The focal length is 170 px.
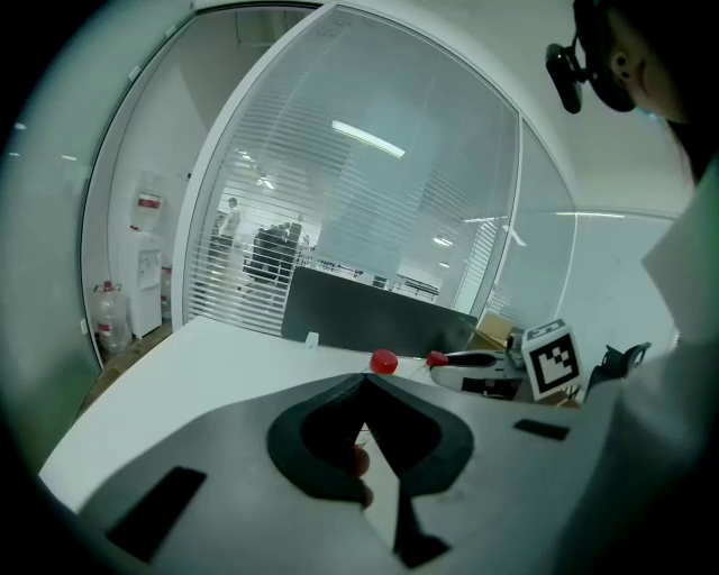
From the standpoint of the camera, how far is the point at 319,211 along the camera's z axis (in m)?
0.51

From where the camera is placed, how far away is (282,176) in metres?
0.45

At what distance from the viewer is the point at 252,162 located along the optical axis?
1.337ft

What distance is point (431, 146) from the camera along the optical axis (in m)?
0.53

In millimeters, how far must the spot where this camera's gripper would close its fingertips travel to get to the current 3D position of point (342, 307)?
428

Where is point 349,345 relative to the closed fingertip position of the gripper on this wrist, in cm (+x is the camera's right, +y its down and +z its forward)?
(-5.4, 14.8, 46.4)

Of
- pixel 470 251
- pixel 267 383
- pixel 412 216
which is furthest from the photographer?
pixel 470 251

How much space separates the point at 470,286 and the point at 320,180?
780mm

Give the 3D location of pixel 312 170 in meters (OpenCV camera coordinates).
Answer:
(-0.162, -0.382, 0.469)

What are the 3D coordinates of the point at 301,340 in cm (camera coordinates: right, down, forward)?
(-20.1, 17.3, 52.3)

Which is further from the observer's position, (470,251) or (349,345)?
(470,251)

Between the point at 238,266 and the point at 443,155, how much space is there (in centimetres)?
87.0

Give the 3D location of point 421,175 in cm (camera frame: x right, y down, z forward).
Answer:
(22.3, -42.8, 55.5)

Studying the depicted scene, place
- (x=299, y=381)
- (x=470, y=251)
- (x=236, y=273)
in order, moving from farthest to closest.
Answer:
1. (x=470, y=251)
2. (x=236, y=273)
3. (x=299, y=381)

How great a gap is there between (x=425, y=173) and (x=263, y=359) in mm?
824

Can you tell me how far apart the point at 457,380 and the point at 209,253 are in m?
0.71

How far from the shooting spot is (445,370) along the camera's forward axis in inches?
8.00

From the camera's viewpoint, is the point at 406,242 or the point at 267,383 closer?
the point at 267,383

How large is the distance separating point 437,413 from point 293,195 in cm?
60.0

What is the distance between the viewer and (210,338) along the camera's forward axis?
1.217ft

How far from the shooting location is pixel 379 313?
1.875 feet

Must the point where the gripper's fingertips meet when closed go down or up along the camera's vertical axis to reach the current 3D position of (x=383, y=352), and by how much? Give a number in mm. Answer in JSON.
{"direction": "down", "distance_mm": 25}

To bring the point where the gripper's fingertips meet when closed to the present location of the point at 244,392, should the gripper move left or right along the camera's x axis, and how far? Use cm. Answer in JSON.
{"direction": "left", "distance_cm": 25.4}

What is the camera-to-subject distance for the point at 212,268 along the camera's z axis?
1.468ft

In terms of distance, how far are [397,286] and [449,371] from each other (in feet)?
1.53

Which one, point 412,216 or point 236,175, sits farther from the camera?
point 412,216

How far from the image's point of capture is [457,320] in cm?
67.9
